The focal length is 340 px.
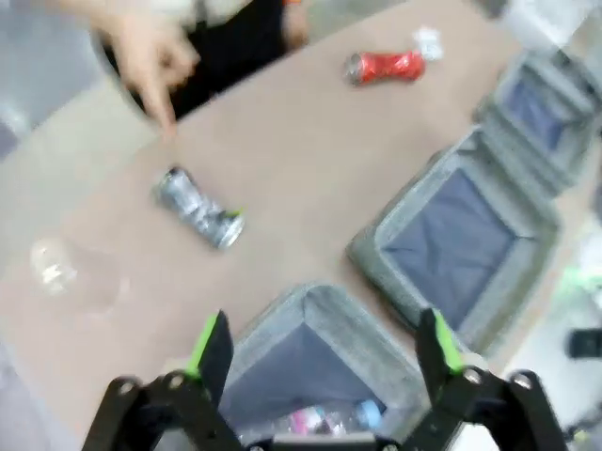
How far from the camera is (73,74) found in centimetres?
117.1

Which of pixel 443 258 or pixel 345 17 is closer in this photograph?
pixel 443 258

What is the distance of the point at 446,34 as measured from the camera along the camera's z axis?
0.609 m

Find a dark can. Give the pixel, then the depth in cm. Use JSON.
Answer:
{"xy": [199, 209], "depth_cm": 37.8}

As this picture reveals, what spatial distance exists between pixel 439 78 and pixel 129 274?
0.604m

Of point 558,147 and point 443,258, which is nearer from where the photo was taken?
point 443,258

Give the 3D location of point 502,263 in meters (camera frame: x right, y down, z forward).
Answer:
(0.304, 0.050, 0.466)

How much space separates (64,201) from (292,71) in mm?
1202

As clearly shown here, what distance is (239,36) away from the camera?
0.492 meters

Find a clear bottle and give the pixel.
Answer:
[329,419]

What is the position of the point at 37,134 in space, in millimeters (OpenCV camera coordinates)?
(-1291, -464, 1227)

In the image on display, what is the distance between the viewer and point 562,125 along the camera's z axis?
0.592 meters

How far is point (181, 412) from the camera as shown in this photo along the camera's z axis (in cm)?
8.4

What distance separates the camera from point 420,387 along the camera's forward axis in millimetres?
374

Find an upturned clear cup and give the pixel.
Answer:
(56,264)

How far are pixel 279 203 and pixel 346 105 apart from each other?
196 millimetres

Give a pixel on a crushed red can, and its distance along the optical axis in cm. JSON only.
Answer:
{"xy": [384, 67], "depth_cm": 48.9}

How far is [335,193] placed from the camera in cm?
45.7

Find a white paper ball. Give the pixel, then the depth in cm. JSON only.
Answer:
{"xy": [428, 43], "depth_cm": 55.1}

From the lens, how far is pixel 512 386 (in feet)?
0.274

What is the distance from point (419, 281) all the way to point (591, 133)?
51.4cm
